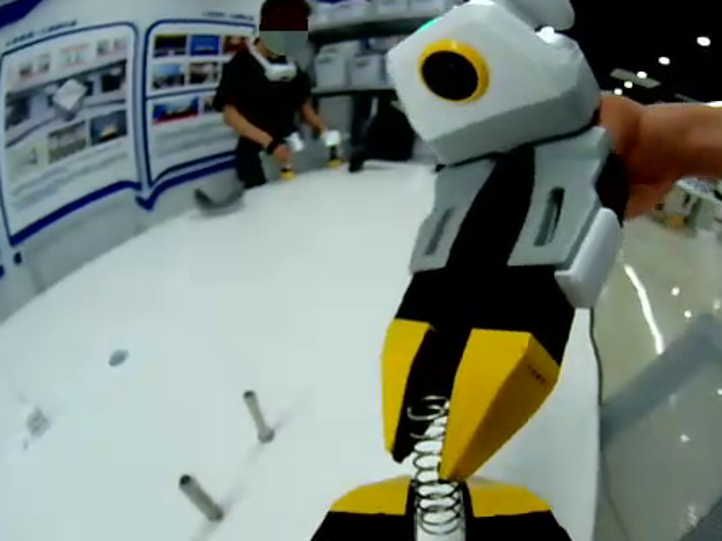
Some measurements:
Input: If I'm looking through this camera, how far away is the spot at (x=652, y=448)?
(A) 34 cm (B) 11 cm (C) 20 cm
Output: C
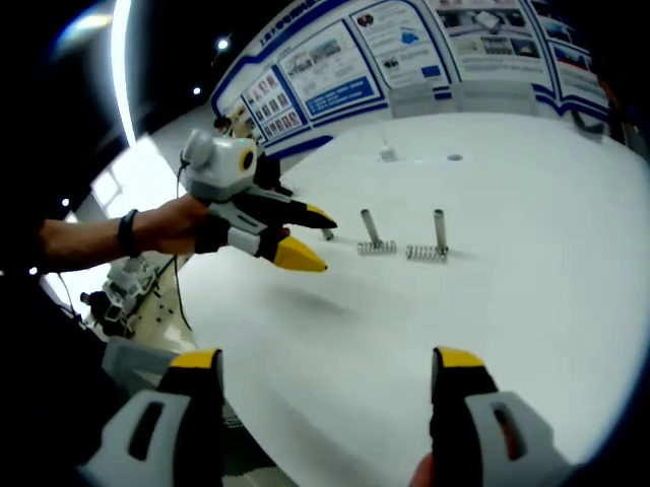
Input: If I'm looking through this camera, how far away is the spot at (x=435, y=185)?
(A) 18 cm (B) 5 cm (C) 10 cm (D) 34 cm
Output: D
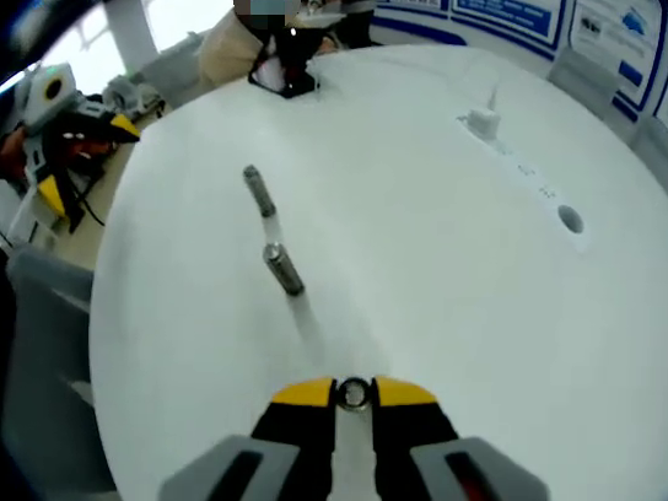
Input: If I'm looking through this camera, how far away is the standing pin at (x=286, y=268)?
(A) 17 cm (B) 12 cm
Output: A
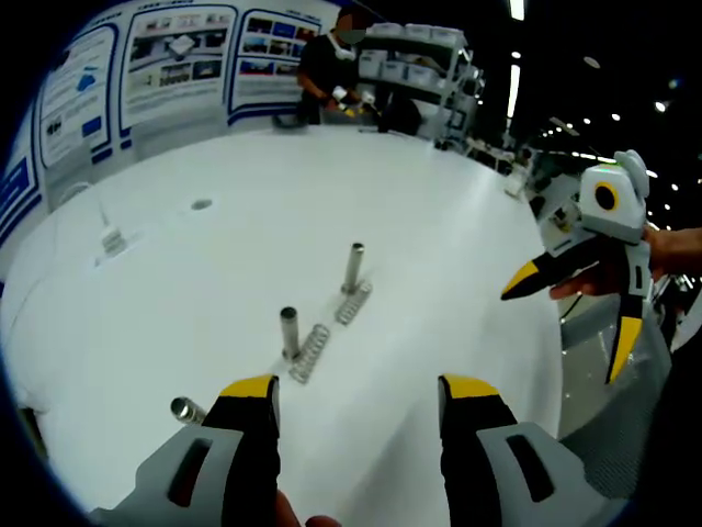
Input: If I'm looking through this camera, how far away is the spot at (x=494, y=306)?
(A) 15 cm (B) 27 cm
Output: B
